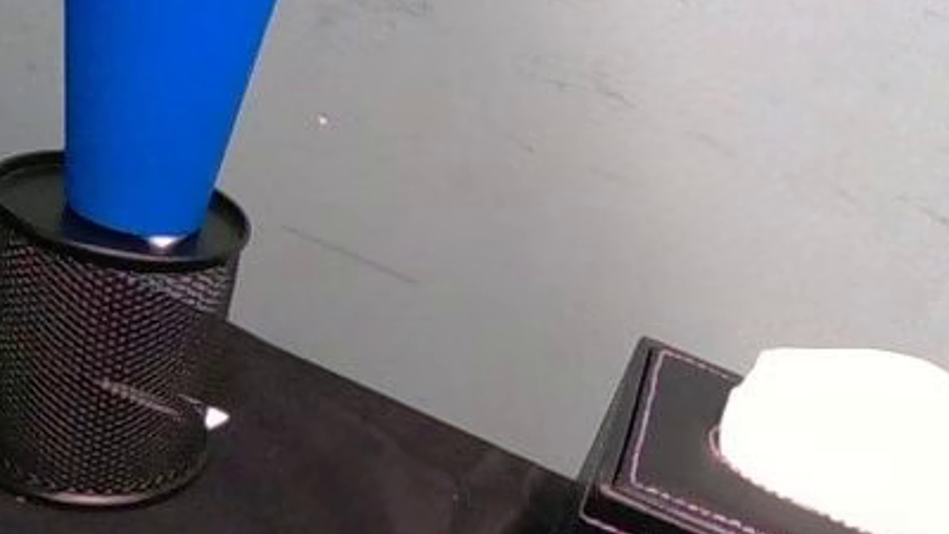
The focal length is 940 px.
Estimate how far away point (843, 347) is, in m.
0.618
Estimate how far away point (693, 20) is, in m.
0.577
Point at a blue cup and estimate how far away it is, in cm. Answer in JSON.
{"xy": [167, 17], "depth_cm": 25.3}
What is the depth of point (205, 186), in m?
0.294
